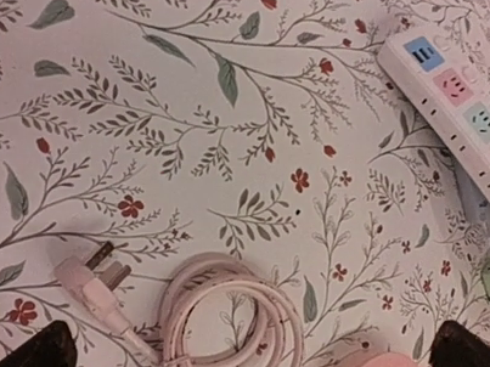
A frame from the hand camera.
> Which side edge of the image does the plug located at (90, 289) manage to be nearer to than the white power strip, left or right?
left
> If the plug and the white power strip were lined up directly in front of the lens without changing how far each is from it, which would stay fully visible, the white power strip or the plug?
the plug
> If a sideways scanning beam hits the white power strip after the plug, is it travelling toward the left or right?
right
